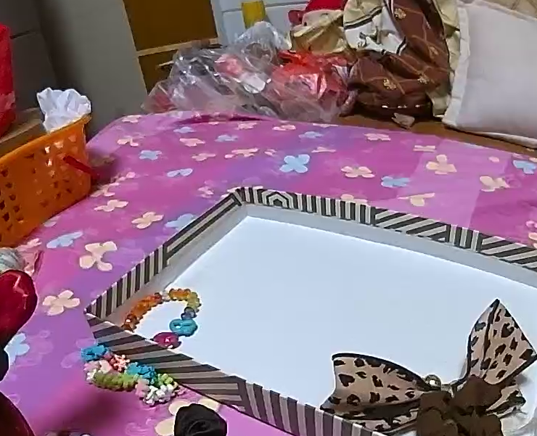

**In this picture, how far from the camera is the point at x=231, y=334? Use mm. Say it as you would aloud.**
Three hundred twenty-eight millimetres

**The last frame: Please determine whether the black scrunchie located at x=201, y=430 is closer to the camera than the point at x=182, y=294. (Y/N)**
Y

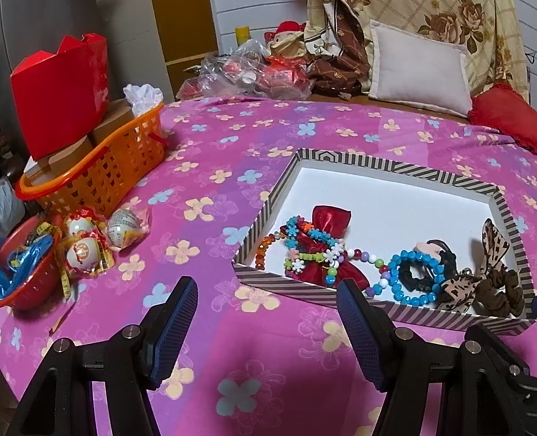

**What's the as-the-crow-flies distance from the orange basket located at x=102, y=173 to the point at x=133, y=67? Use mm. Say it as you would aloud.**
One thousand three hundred one millimetres

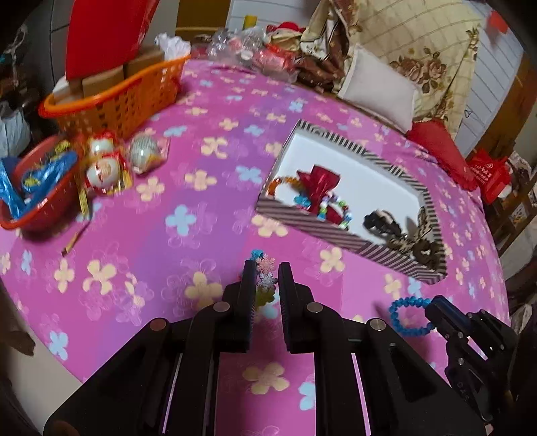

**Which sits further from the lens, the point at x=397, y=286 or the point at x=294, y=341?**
The point at x=397, y=286

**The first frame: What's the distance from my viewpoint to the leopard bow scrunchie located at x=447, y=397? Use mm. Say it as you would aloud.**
Two hundred twenty-one millimetres

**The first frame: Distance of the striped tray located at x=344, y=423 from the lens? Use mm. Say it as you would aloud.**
Two hundred eight millimetres

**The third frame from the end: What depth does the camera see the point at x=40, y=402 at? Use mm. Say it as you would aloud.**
Two hundred eighty millimetres

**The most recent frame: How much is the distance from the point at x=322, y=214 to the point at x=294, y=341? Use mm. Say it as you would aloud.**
Two hundred fifteen millimetres

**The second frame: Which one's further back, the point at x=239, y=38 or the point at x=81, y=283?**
The point at x=239, y=38

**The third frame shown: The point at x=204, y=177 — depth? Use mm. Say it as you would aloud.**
Two hundred eighty-three millimetres

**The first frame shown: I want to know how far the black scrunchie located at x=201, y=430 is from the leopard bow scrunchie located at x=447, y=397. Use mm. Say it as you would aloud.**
One hundred sixty-one millimetres

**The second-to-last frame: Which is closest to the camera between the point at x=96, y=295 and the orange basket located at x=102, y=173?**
The point at x=96, y=295

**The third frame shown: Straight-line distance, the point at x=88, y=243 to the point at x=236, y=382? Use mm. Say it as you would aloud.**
Two hundred thirty-two millimetres

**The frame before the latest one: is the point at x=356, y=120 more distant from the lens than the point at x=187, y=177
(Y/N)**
Y

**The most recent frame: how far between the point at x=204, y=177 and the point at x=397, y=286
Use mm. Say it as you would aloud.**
Three hundred twenty-four millimetres

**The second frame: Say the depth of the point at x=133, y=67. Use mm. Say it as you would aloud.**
One thousand one hundred eighty-eight millimetres

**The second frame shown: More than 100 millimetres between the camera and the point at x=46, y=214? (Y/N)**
Y

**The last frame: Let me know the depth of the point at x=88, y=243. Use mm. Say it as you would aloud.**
One hundred eighty-six millimetres

